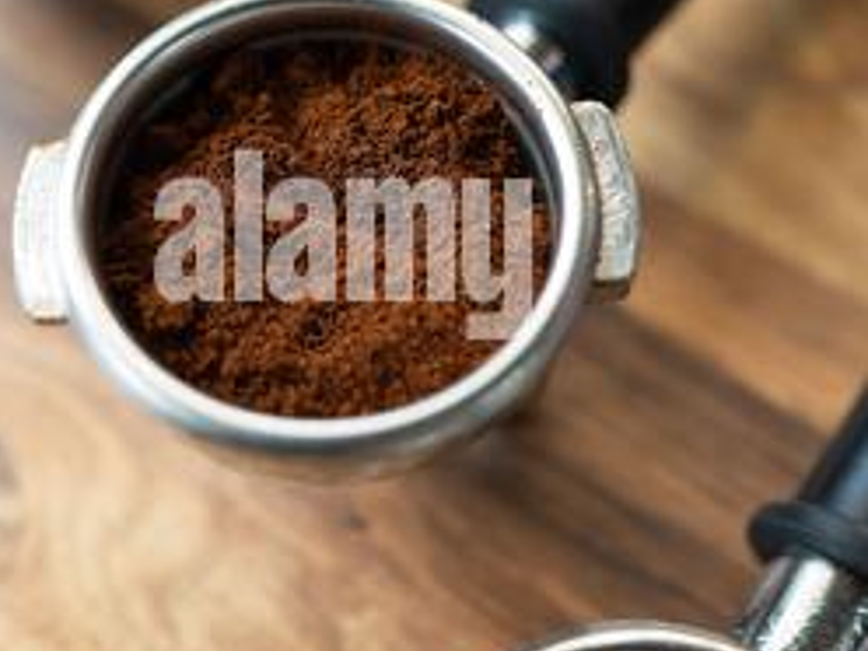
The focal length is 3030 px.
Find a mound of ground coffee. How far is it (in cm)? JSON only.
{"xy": [330, 148], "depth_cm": 39.7}
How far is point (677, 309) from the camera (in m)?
0.45
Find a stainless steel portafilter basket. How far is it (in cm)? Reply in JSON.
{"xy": [309, 19], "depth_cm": 40.2}
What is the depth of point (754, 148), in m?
0.46
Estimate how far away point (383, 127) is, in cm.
39.7
